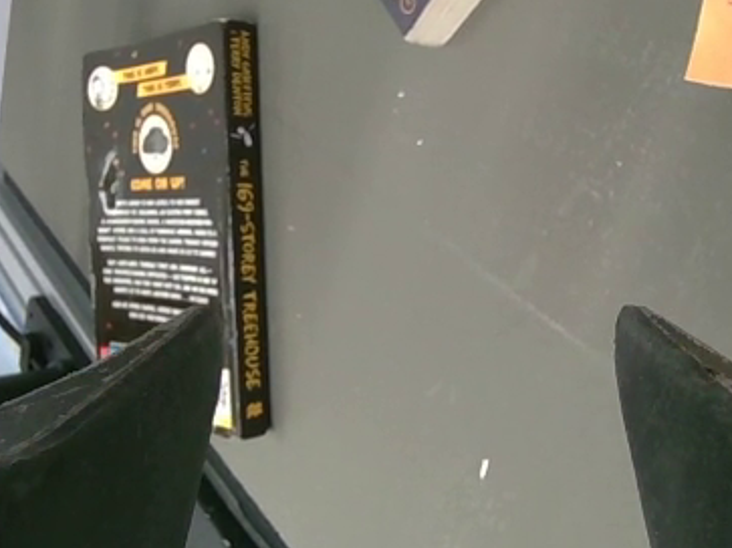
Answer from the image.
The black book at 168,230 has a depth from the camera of 412mm.
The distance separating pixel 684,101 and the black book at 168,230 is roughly 275mm.
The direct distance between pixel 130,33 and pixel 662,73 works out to 352mm.
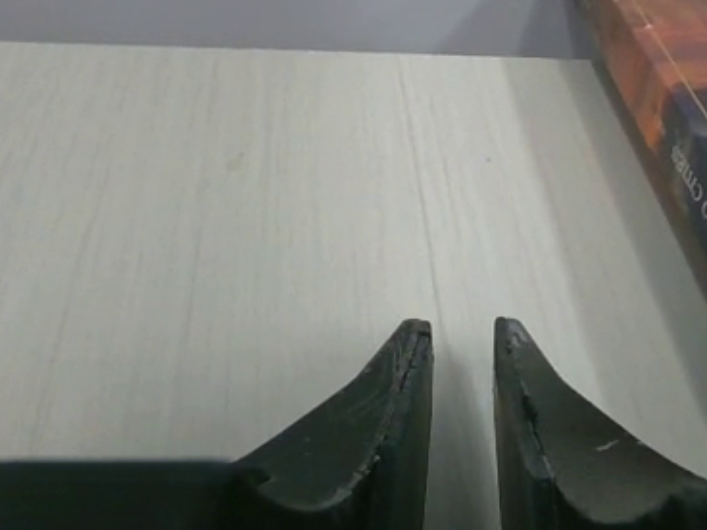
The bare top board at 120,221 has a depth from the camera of 197mm.
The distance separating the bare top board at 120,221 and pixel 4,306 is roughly 33mm.
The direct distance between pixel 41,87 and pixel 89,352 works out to 96mm.
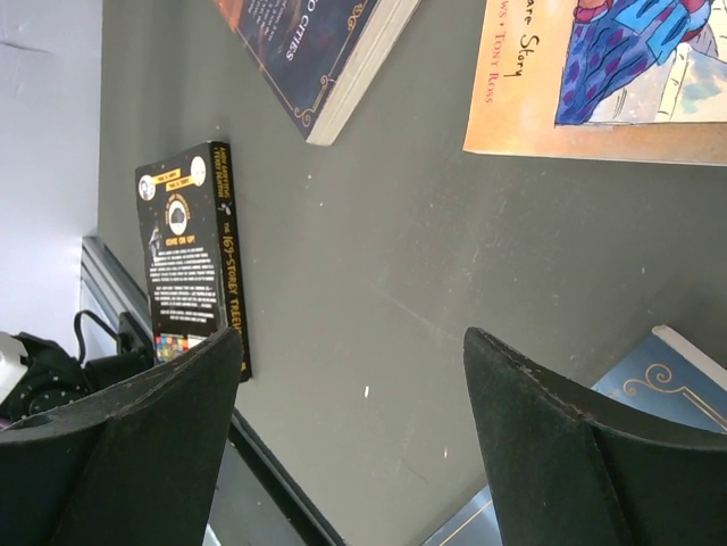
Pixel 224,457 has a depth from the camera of 424mm.
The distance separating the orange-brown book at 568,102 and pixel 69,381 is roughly 494mm.
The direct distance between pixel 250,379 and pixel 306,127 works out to 220mm.
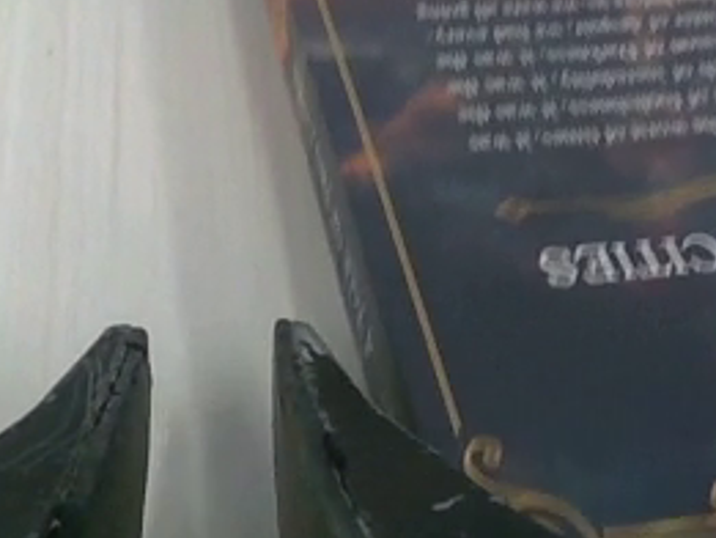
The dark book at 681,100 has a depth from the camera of 185mm.
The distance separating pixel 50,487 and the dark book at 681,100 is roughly 134mm.
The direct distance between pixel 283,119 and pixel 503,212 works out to 66mm.
